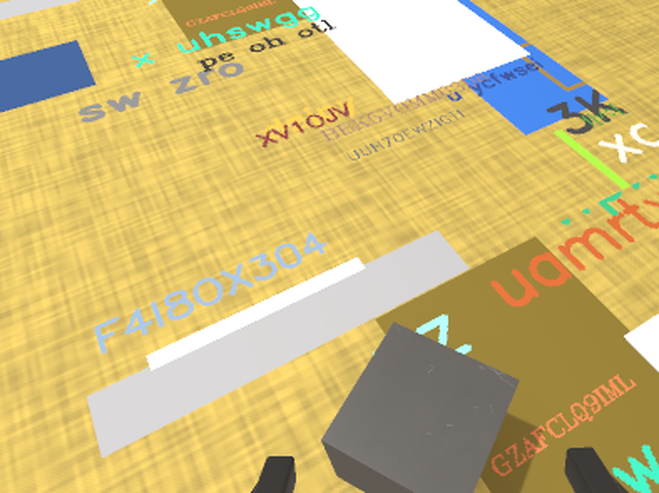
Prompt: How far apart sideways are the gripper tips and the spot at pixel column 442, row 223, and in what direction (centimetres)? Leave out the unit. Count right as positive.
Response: +1.8

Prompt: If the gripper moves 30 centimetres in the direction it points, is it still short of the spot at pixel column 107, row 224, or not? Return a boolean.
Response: False

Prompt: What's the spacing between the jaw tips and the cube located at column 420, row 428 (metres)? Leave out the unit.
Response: 0.018

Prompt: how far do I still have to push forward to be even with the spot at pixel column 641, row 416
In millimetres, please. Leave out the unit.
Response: 59

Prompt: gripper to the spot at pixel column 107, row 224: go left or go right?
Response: left

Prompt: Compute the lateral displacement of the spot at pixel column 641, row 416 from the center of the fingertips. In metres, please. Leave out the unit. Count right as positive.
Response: +0.090

